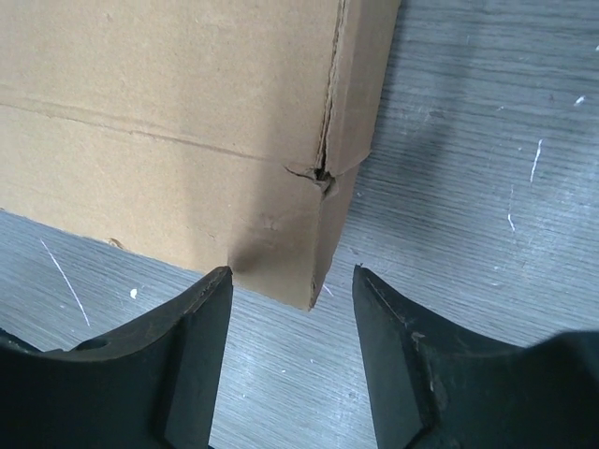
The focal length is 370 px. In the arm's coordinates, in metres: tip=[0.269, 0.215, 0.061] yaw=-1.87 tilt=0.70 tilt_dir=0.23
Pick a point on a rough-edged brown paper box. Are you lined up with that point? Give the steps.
Rough-edged brown paper box: pixel (194, 133)
Spot straight below the gripper: (289, 272)
Offset right in the image ~ -0.031 m
Offset up in the image ~ 0.055 m
Image right, in the arm's axes = (cos(yaw), sin(yaw)) = (cos(-1.87), sin(-1.87)) = (-0.295, -0.956)
Image up, in the arm's axes = (-sin(yaw), cos(yaw)) = (0.956, -0.295)
Move = offset right * image right + offset up * image up = -0.031 * (-0.295, -0.956) + 0.055 * (0.956, -0.295) = (0.062, 0.013) m
Goal = tip + move = (0.269, 0.215) + (0.062, 0.013) = (0.331, 0.228) m
Distance to move = sqrt(0.062**2 + 0.013**2) = 0.063 m
Lined up (within 0.02 m)? 0.063 >= 0.02, so no
